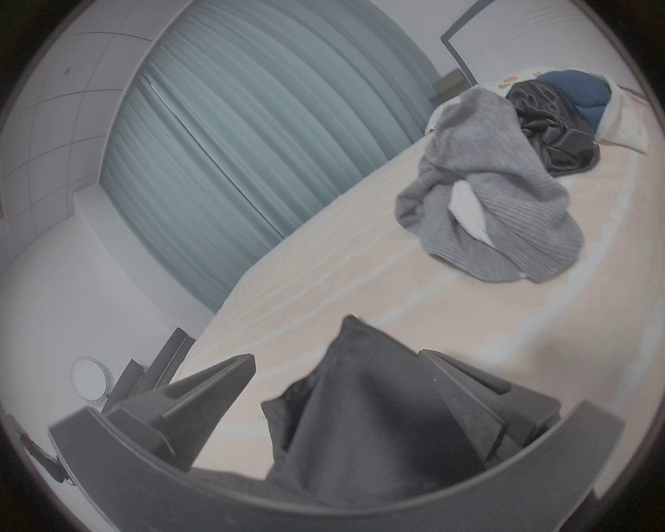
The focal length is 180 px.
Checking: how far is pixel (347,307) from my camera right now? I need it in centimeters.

~21cm

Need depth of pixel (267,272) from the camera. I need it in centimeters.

~71cm

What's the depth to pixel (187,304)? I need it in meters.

~1.86m

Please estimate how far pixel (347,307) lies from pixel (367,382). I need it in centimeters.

~10cm

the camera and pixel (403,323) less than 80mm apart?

no

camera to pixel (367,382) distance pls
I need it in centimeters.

~12cm

